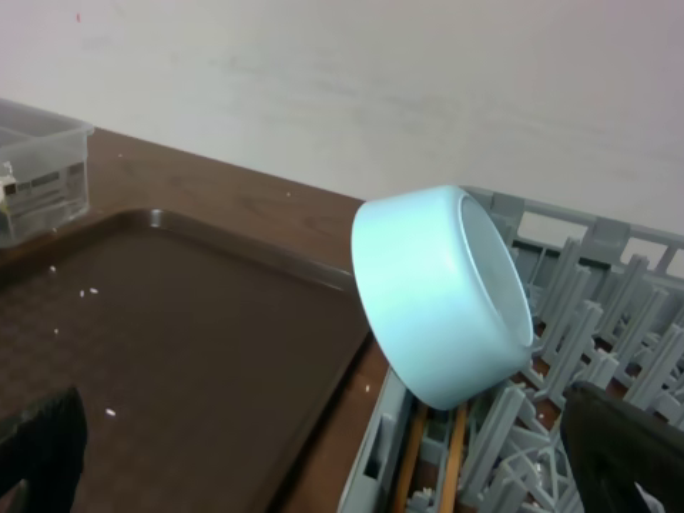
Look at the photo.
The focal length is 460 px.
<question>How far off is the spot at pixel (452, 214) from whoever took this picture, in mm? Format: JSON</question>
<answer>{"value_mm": 217}</answer>
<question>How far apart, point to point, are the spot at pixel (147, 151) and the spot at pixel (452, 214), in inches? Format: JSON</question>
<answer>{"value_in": 24.0}</answer>
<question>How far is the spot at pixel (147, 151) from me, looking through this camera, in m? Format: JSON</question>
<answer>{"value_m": 0.696}</answer>
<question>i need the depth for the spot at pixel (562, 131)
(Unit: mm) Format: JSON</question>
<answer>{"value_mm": 530}</answer>
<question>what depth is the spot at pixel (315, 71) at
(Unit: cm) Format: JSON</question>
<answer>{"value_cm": 59.7}</answer>
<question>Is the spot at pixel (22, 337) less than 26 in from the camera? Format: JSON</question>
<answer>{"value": true}</answer>
